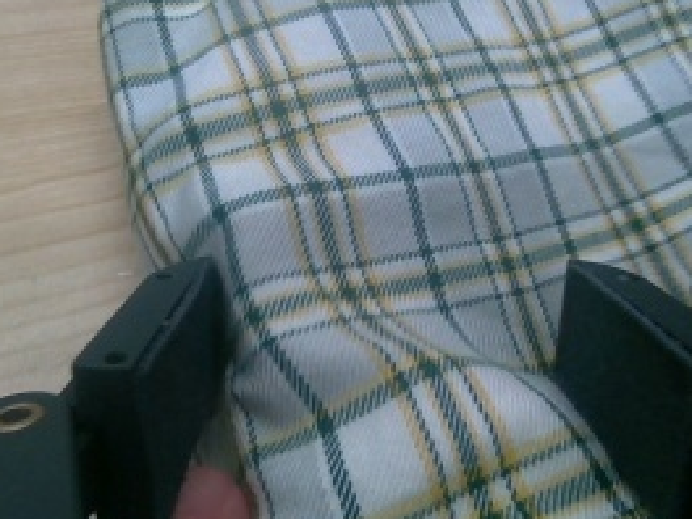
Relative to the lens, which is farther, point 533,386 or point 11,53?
point 11,53

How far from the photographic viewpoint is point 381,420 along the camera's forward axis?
3.02 inches

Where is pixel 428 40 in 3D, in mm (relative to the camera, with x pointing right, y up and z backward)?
(19, 50, -131)

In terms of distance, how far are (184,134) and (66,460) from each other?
60 millimetres

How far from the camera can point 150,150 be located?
10.1cm

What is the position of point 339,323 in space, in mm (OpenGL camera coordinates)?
(-1, -9, -84)

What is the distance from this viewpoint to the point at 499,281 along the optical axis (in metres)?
0.10

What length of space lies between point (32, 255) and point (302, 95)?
2.75 inches

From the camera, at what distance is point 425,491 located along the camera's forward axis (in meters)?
0.07

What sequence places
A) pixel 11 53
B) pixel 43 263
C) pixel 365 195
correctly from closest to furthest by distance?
pixel 365 195 → pixel 43 263 → pixel 11 53

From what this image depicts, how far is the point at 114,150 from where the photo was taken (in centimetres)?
14.3

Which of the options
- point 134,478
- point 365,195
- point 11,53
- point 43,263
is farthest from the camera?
point 11,53

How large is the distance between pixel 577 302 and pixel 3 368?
0.11m

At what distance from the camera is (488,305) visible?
0.10 meters

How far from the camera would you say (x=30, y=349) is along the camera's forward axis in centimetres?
11.3

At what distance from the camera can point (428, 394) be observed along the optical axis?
8.7 centimetres

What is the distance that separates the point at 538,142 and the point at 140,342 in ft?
0.31

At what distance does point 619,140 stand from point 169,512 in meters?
0.12

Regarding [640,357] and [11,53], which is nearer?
[640,357]

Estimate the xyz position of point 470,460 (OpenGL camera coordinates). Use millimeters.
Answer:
(16, -26, -75)

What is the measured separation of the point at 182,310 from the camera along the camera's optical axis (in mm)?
76

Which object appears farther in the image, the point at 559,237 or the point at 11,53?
the point at 11,53

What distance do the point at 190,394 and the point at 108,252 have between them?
0.06 m
